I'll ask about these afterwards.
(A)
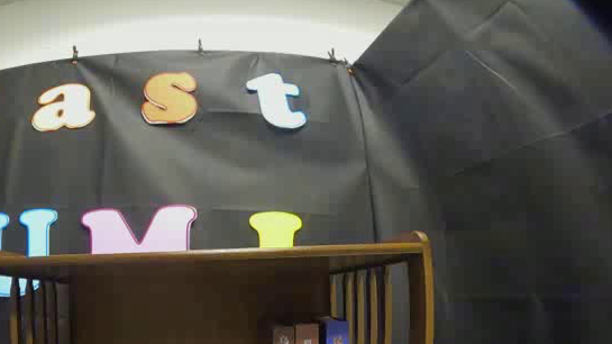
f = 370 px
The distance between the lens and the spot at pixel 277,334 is fifty-three centimetres.
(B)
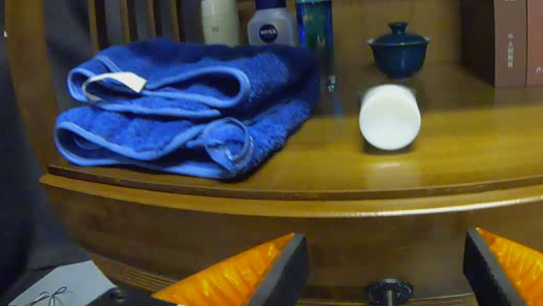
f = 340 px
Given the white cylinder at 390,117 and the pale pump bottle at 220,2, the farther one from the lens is the pale pump bottle.
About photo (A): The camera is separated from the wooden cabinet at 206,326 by sixty-five centimetres.
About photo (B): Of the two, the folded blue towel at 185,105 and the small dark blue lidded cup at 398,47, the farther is the small dark blue lidded cup.
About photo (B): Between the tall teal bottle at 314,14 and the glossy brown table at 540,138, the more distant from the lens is the tall teal bottle.
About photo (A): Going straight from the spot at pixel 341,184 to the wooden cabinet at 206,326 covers seventy-one centimetres.
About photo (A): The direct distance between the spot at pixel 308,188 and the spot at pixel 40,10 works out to one hundred fifty-one centimetres.
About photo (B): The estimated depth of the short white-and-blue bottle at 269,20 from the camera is thirty-five centimetres.
